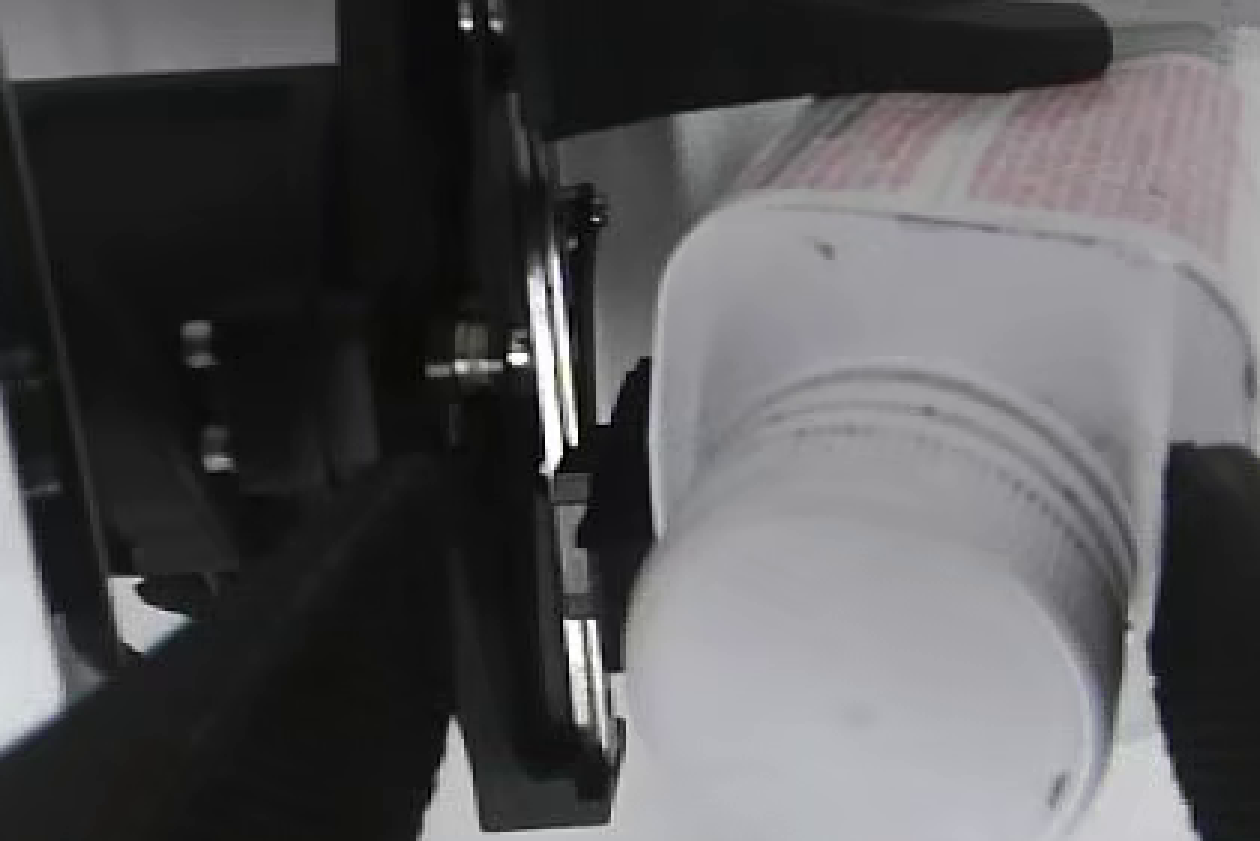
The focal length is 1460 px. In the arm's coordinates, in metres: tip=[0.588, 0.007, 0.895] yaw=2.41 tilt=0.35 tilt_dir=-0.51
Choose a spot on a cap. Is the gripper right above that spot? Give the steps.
Cap: pixel (878, 683)
Spot straight below the gripper: (806, 562)
Offset right in the picture ~ 0.010 m
Offset up in the picture ~ 0.004 m
Picture right, in the arm's axes = (cos(yaw), sin(yaw)) = (cos(2.41), sin(2.41)) = (-0.744, 0.668)
Picture up, in the arm's axes = (-sin(yaw), cos(yaw)) = (-0.668, -0.744)
Move = offset right * picture right + offset up * picture up = 0.010 * (-0.744, 0.668) + 0.004 * (-0.668, -0.744) = (-0.010, 0.004) m
Goal = tip + move = (0.588, 0.007) + (-0.010, 0.004) = (0.578, 0.011) m
Length of the move = sqrt((-0.010)**2 + 0.004**2) = 0.011 m
Lined up (within 0.02 m)? 0.011 < 0.02, so yes
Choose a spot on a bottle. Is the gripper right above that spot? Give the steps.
Bottle: pixel (1010, 231)
Spot straight below the gripper: (806, 562)
Offset right in the picture ~ 0.012 m
Offset up in the picture ~ 0.023 m
Picture right, in the arm's axes = (cos(yaw), sin(yaw)) = (cos(2.41), sin(2.41)) = (-0.744, 0.668)
Picture up, in the arm's axes = (-sin(yaw), cos(yaw)) = (-0.668, -0.744)
Move = offset right * picture right + offset up * picture up = 0.012 * (-0.744, 0.668) + 0.023 * (-0.668, -0.744) = (-0.024, -0.009) m
Goal = tip + move = (0.588, 0.007) + (-0.024, -0.009) = (0.564, -0.002) m
Length of the move = sqrt((-0.024)**2 + (-0.009)**2) = 0.026 m
Lined up (within 0.02 m)? 0.026 >= 0.02, so no
